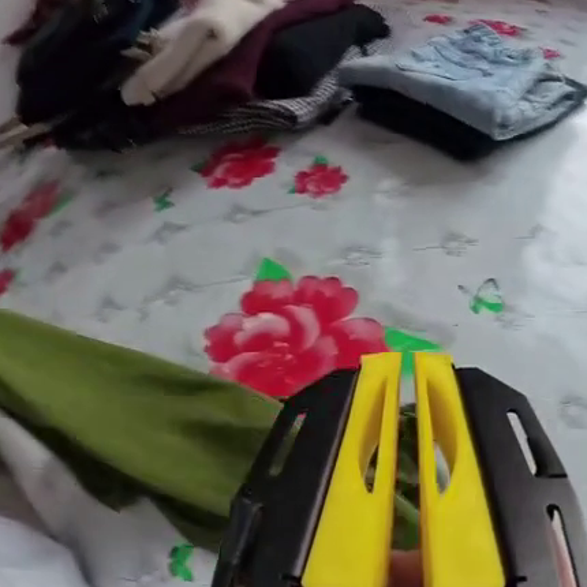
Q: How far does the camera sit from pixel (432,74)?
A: 47 centimetres
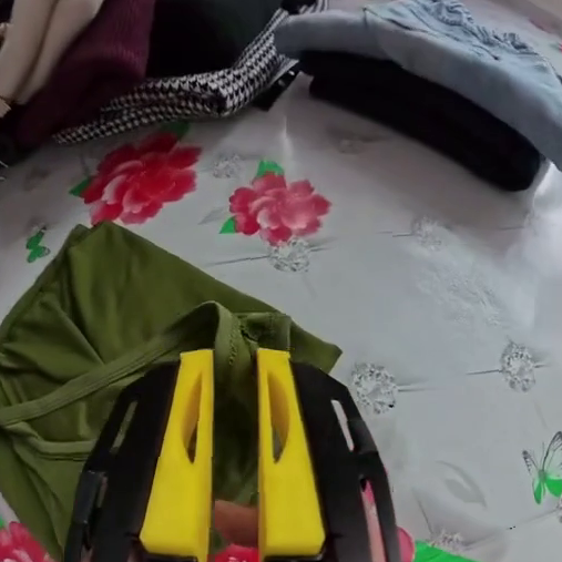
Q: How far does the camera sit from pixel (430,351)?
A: 19 centimetres
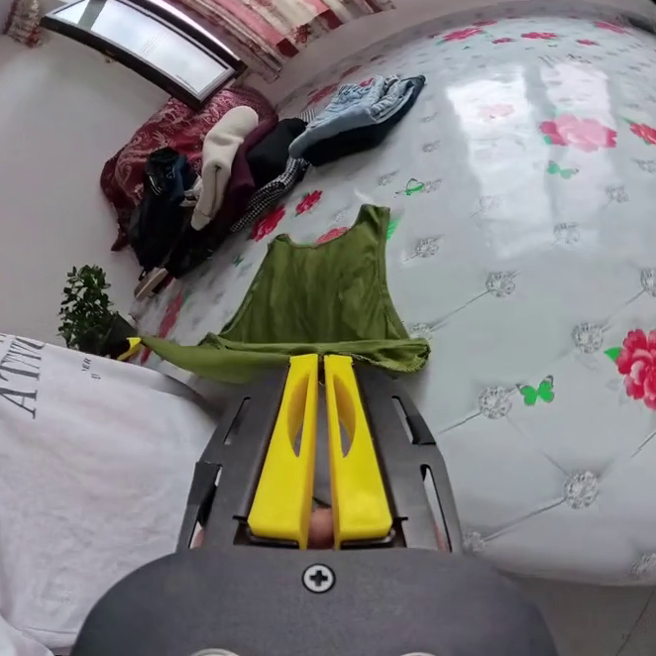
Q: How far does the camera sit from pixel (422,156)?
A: 46 centimetres
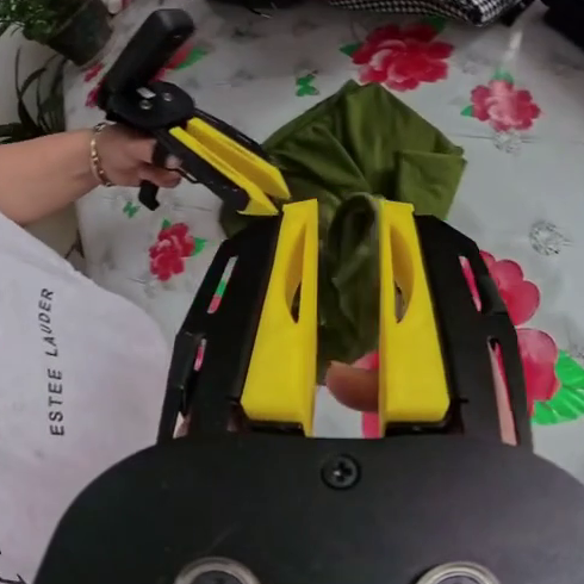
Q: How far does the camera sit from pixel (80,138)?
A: 28 centimetres
